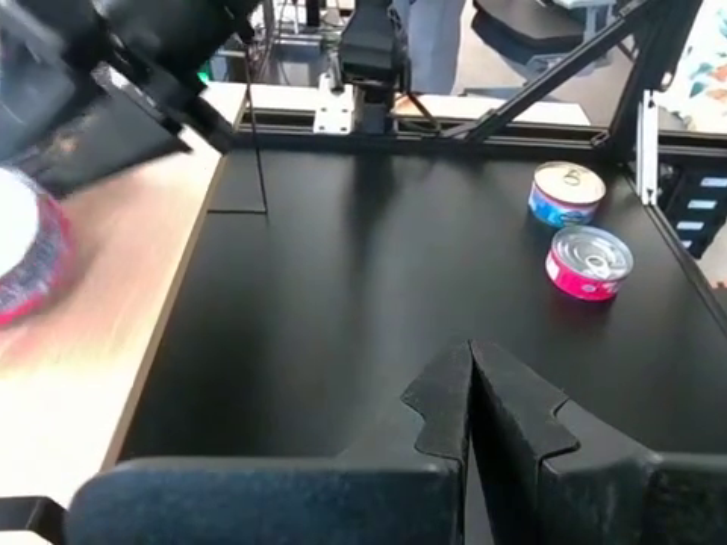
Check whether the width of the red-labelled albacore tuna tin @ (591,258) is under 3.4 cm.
no

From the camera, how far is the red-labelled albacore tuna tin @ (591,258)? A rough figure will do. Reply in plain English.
The red-labelled albacore tuna tin @ (591,258) has a depth from the camera of 51 cm.

